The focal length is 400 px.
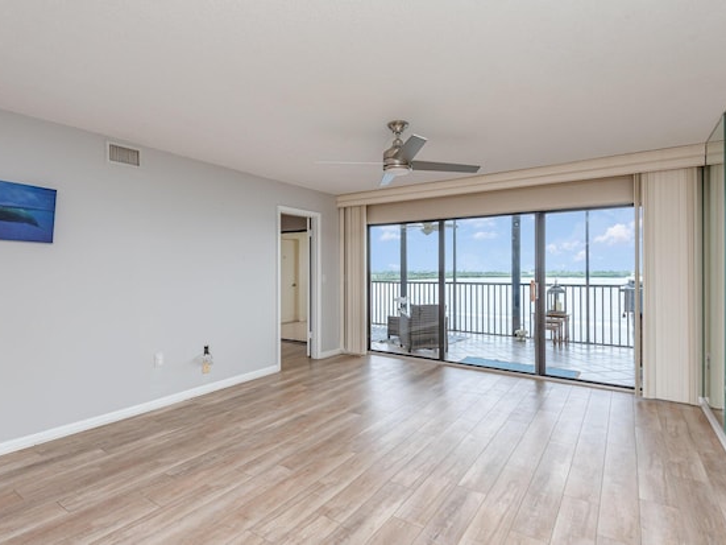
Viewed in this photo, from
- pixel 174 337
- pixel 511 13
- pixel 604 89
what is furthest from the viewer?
pixel 174 337

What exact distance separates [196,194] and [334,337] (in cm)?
298

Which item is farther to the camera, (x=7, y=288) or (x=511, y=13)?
(x=7, y=288)

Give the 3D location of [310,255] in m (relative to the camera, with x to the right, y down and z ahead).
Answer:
(-0.78, -0.25, 5.88)

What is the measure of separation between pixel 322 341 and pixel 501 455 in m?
3.49

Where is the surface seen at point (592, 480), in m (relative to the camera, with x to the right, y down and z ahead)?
(1.41, 1.28, 2.46)

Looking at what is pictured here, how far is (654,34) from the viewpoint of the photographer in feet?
6.60

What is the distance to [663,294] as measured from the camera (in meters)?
3.94

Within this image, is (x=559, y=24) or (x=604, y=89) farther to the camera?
(x=604, y=89)

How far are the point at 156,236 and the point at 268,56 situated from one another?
2314 mm

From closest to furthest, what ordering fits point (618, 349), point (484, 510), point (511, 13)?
1. point (511, 13)
2. point (484, 510)
3. point (618, 349)

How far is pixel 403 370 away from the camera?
5.18m

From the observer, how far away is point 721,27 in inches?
76.5

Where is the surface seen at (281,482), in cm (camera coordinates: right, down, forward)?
(-50, 129, 245)

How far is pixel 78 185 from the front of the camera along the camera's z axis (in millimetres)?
3225

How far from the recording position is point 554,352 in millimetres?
5088

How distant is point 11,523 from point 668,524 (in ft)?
11.1

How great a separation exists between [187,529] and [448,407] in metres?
2.44

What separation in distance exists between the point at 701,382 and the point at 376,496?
11.4 ft

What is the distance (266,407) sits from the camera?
378 centimetres

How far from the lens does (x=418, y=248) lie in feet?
19.2

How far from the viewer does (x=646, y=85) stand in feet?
8.36

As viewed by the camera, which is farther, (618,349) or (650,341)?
(618,349)
